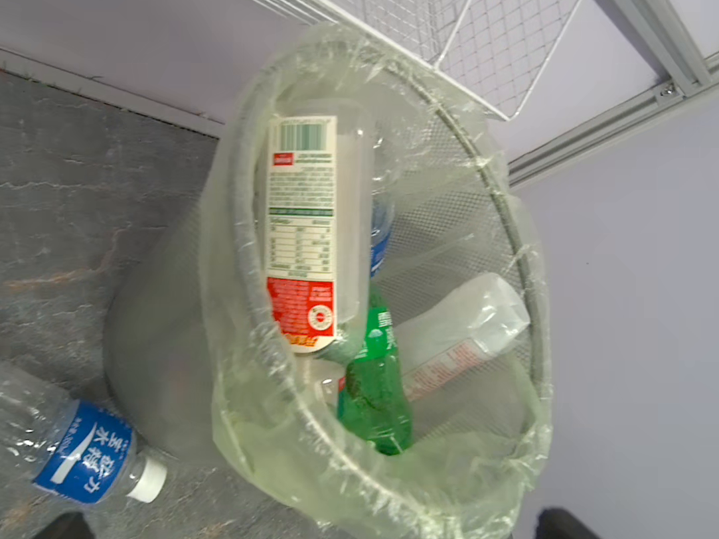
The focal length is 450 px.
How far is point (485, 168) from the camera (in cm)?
33.8
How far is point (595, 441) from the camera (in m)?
0.669
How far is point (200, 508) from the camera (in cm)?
42.3
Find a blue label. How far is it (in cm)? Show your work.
Position in the image: (78, 475)
Edge pixels: (60, 441), (117, 475)
Apparent size = √((117 − 60)² + (475 − 441)²) = 66 px
Actual size ≈ 4.7 cm
Depth = focal length × actual size / apparent size = 450 × 4.7 / 66 = 32.0 cm
